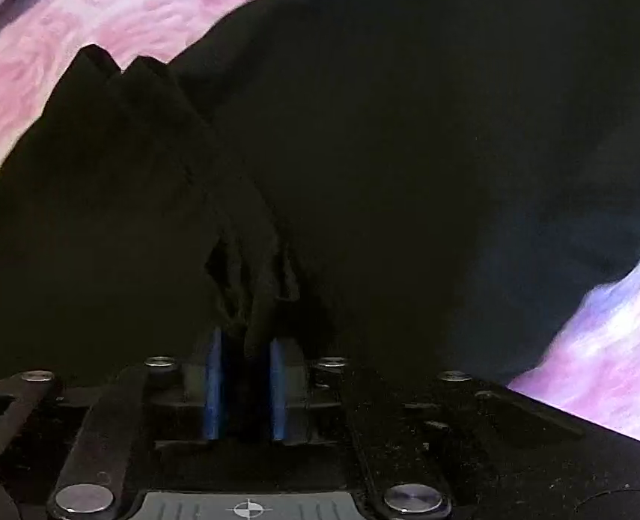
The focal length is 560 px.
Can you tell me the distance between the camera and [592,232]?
0.169m

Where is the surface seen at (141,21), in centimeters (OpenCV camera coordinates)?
(-11.7, -15.8, 33.4)

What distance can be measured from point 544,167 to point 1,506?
0.573 ft

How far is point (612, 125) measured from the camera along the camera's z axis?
0.173 metres

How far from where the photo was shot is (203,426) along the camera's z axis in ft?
0.308

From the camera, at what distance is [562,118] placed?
179 mm

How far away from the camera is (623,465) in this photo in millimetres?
62

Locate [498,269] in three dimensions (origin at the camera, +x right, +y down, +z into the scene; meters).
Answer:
(0.056, 0.004, 0.169)

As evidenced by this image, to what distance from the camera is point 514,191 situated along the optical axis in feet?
0.566

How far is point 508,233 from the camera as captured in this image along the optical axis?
170mm

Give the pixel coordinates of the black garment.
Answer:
(474,103)

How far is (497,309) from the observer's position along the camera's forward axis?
16.8 centimetres
